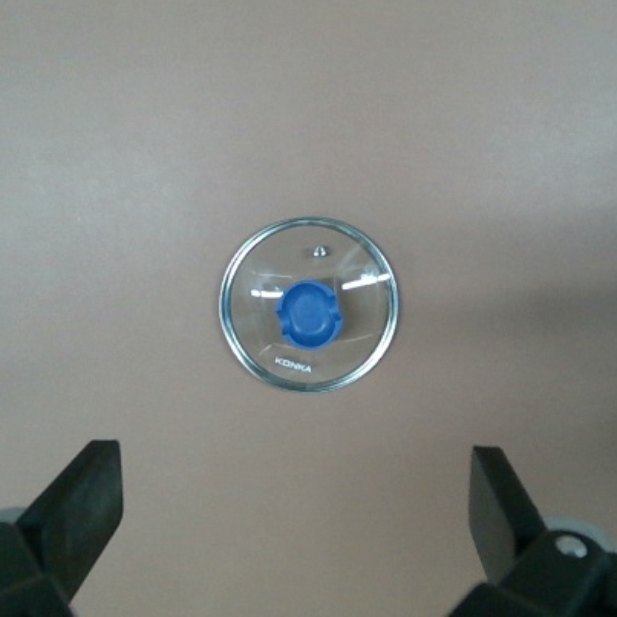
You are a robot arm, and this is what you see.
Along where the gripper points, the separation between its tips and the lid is thirty-six centimetres.
